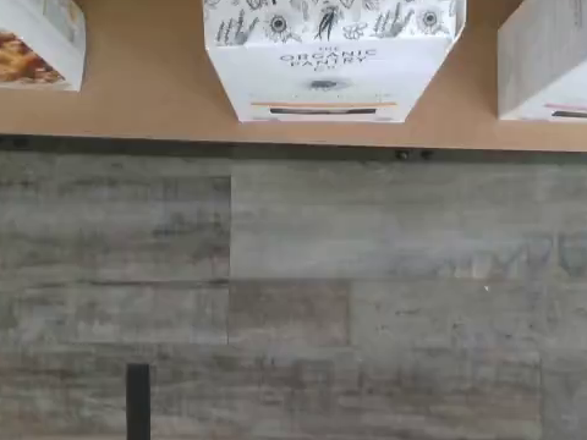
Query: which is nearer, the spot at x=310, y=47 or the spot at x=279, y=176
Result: Pretty sure it's the spot at x=310, y=47.
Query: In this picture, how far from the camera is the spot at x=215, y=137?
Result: 20.9 inches, roughly.
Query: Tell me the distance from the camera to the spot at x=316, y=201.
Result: Somewhere near 23.6 inches.
